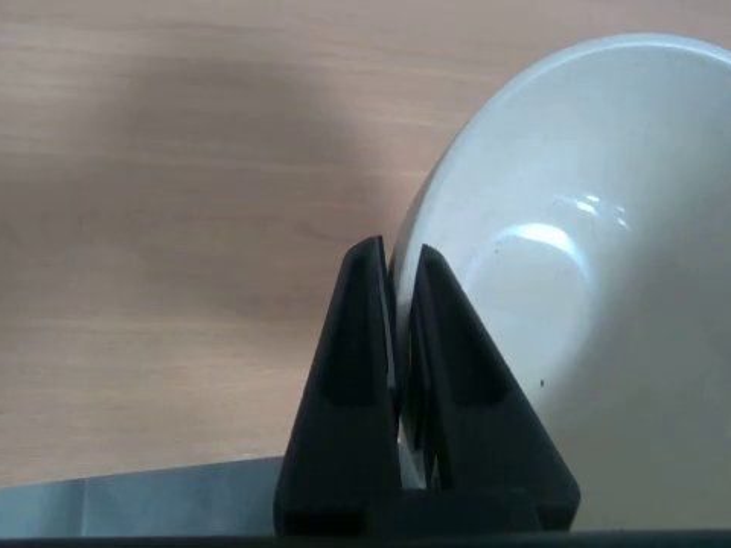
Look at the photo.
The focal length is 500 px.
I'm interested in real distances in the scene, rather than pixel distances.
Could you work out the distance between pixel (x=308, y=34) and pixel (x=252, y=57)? That's roughly 4.3 cm.
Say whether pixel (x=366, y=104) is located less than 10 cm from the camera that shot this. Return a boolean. false
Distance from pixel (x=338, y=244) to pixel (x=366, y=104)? It's about 9.5 cm.
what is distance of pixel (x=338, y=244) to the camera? 30.6 cm.
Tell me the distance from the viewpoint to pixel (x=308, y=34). Somewhere near 32.7 cm.
